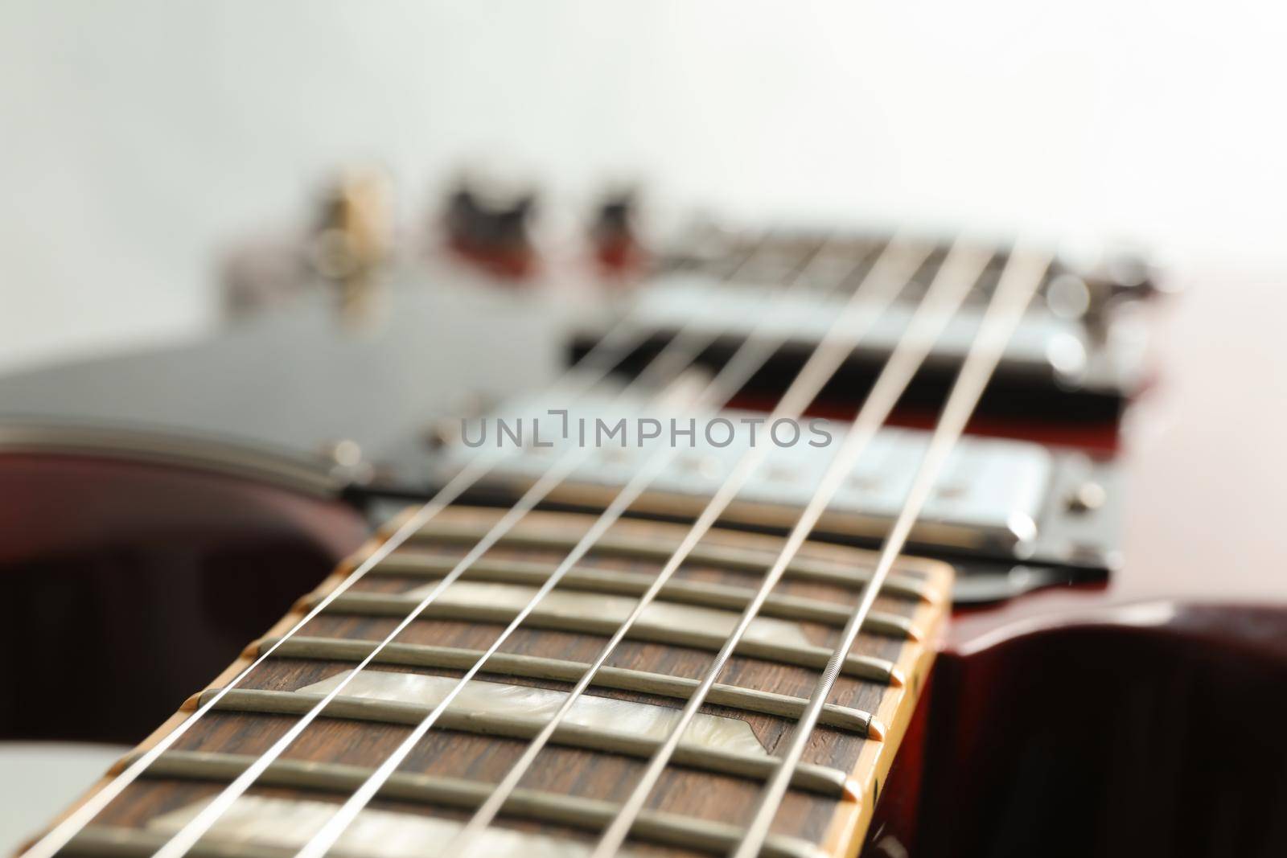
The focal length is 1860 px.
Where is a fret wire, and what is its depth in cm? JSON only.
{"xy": [527, 729], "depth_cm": 15.6}
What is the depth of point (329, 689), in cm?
16.2
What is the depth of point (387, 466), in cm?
22.2
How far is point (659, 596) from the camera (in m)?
0.18
